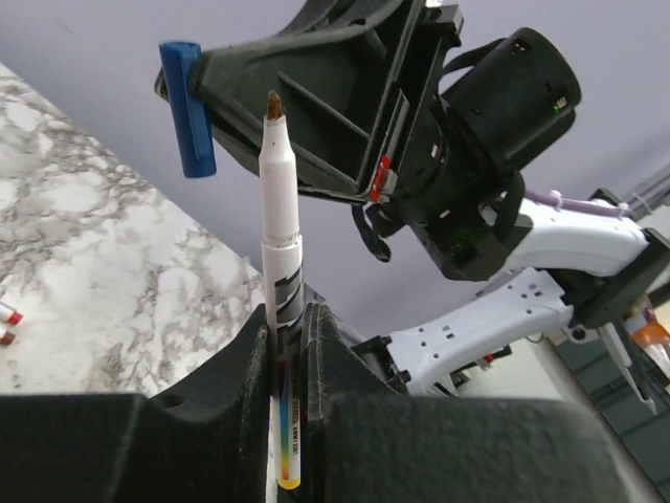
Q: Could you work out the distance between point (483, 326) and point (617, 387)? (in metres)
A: 2.237m
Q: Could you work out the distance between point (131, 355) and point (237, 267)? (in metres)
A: 0.284m
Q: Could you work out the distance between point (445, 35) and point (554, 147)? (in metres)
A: 0.593m
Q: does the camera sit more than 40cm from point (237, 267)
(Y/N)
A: Y
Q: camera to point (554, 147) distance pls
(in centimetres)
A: 71.8cm
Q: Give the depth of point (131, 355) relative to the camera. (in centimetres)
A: 41.9cm
